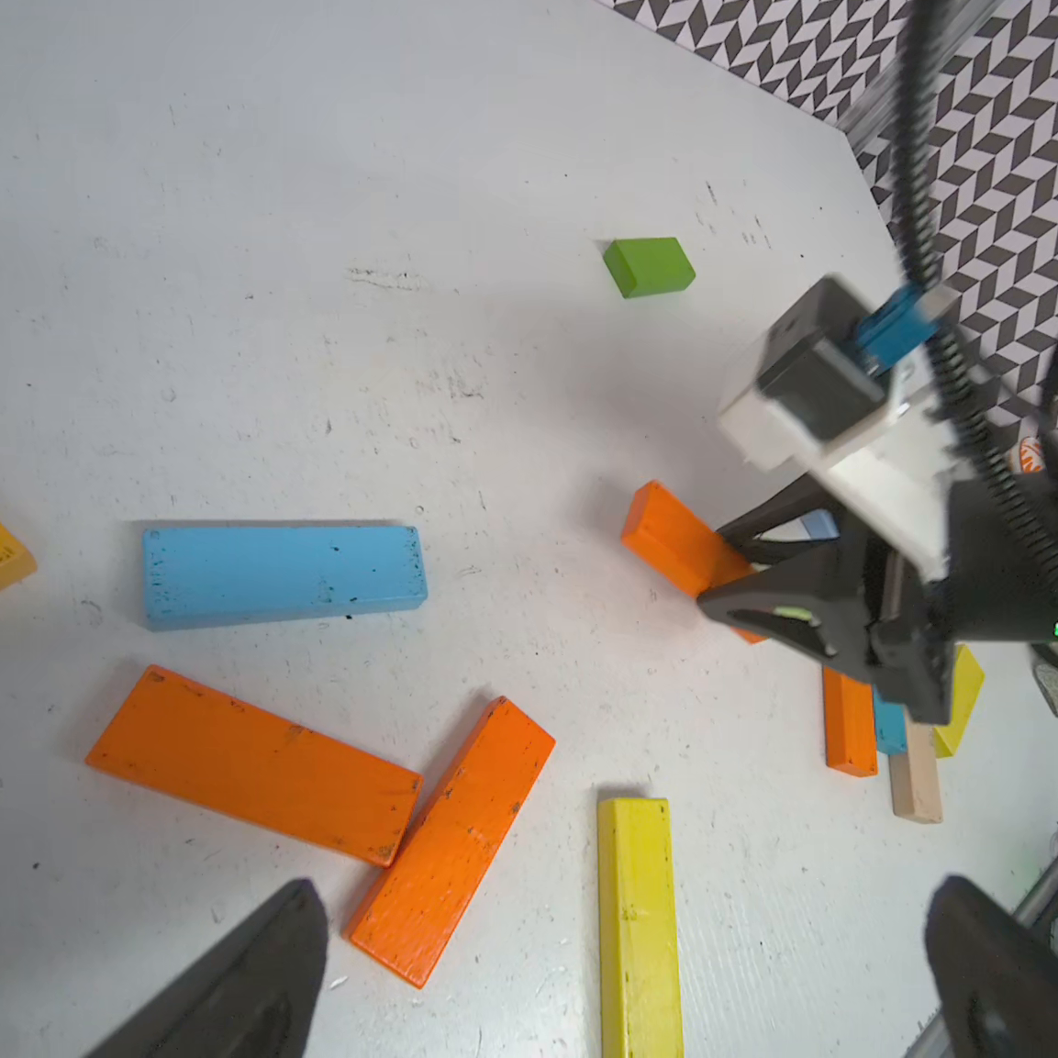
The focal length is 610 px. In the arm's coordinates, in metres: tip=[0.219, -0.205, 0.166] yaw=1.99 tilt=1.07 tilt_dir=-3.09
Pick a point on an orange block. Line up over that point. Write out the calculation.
Orange block: at (409, 914)
Where the gripper would land: (354, 895)
Error right in the picture ≈ 0.017 m
Error up in the picture ≈ -0.005 m
Picture right, in the arm's axes = (cos(yaw), sin(yaw)) = (cos(1.99), sin(1.99)) = (-0.407, 0.913)
Picture up, in the arm's axes = (-sin(yaw), cos(yaw)) = (-0.913, -0.407)
Move = error right × picture right + error up × picture up = 0.017 × (-0.407, 0.913) + (-0.005) × (-0.913, -0.407) = (-0.002, 0.018) m
Target = tip + move = (0.219, -0.205) + (-0.002, 0.018) = (0.217, -0.187) m
Distance to move = √((-0.002)² + 0.018²) = 0.018 m
Already lined up (within 0.02 m)? 0.018 < 0.02, so yes
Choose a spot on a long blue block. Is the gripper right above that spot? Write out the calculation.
Long blue block: at (219, 573)
Where the gripper would land: (354, 895)
Error right in the picture ≈ -0.063 m
Error up in the picture ≈ 0.088 m
Picture right, in the arm's axes = (cos(yaw), sin(yaw)) = (cos(1.99), sin(1.99)) = (-0.407, 0.913)
Picture up, in the arm's axes = (-sin(yaw), cos(yaw)) = (-0.913, -0.407)
Move = error right × picture right + error up × picture up = -0.063 × (-0.407, 0.913) + 0.088 × (-0.913, -0.407) = (-0.055, -0.093) m
Target = tip + move = (0.219, -0.205) + (-0.055, -0.093) = (0.164, -0.298) m
Distance to move = √((-0.055)² + (-0.093)²) = 0.108 m
Lined up (within 0.02 m)? 0.108 ≥ 0.02, so no
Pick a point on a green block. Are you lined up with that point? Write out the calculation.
Green block: at (648, 264)
Where the gripper would land: (354, 895)
Error right in the picture ≈ 0.117 m
Error up in the picture ≈ 0.336 m
Picture right, in the arm's axes = (cos(yaw), sin(yaw)) = (cos(1.99), sin(1.99)) = (-0.407, 0.913)
Picture up, in the arm's axes = (-sin(yaw), cos(yaw)) = (-0.913, -0.407)
Move = error right × picture right + error up × picture up = 0.117 × (-0.407, 0.913) + 0.336 × (-0.913, -0.407) = (-0.354, -0.030) m
Target = tip + move = (0.219, -0.205) + (-0.354, -0.030) = (-0.135, -0.235) m
Distance to move = √((-0.354)² + (-0.030)²) = 0.355 m
Lined up (within 0.02 m)? 0.355 ≥ 0.02, so no
